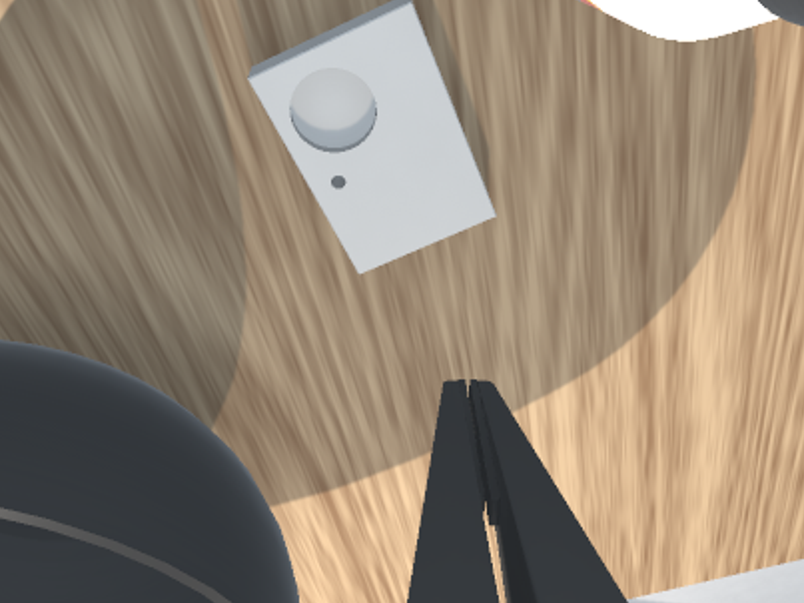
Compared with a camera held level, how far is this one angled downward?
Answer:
55°
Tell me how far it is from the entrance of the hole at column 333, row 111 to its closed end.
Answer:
0.004 metres
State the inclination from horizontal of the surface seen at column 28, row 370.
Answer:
69°
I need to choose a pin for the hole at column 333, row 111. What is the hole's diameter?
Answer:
0.028 metres
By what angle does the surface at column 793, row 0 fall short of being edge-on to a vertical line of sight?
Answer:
0°
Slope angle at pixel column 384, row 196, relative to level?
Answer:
0°
